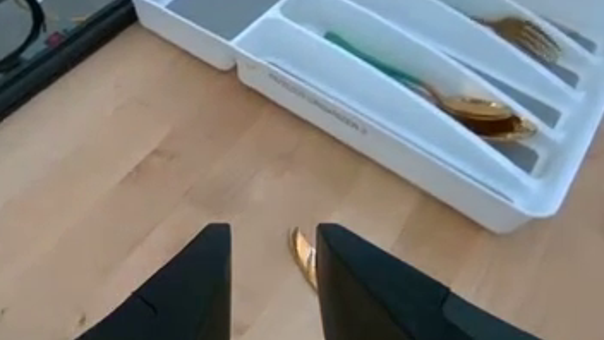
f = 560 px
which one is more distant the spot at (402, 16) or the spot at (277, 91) the spot at (402, 16)
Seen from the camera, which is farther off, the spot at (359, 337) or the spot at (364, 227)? the spot at (364, 227)
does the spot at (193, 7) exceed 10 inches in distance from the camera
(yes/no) yes
